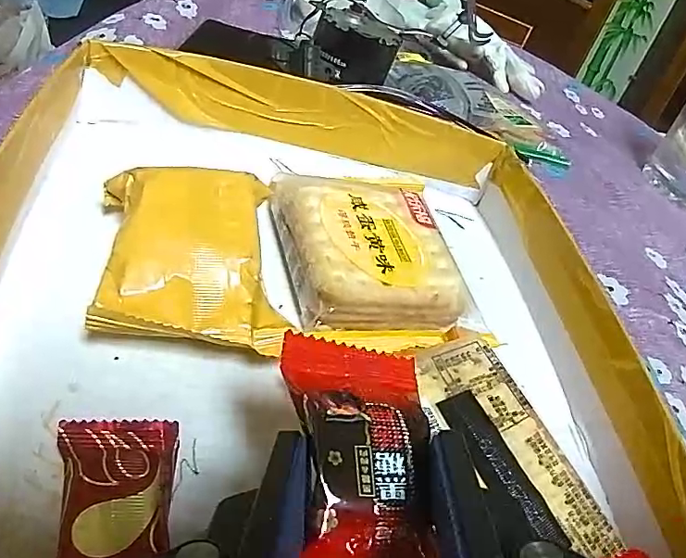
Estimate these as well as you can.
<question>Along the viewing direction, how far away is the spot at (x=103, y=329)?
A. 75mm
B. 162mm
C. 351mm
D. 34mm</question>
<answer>B</answer>
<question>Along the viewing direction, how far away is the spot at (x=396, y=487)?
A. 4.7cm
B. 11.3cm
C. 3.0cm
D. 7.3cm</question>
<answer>B</answer>
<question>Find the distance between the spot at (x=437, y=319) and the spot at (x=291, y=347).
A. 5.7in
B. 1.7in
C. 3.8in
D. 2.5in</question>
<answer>C</answer>
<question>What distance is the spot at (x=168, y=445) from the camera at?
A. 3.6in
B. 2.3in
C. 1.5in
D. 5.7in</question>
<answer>D</answer>
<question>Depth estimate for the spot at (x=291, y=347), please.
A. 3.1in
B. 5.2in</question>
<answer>B</answer>
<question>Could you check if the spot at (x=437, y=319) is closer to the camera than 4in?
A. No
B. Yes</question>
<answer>A</answer>
